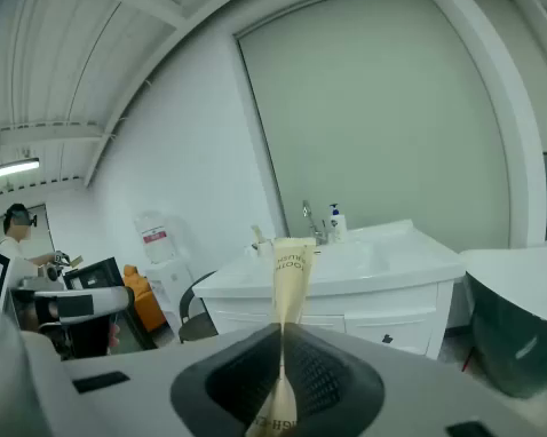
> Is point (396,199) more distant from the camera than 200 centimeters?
No
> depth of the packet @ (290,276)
10.9 centimeters
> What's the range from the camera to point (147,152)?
144.6 centimeters
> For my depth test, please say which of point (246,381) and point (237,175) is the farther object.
Point (237,175)
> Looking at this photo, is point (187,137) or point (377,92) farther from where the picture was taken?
Point (187,137)
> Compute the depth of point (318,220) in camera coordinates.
106.2 centimeters
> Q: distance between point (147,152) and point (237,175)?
111.6 centimeters
